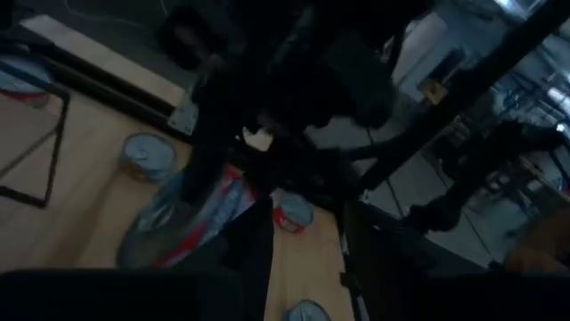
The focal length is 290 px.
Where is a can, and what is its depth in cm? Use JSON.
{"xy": [294, 210], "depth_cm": 59.0}
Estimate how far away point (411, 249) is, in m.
0.067
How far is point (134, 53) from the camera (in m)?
2.239
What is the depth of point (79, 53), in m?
0.584
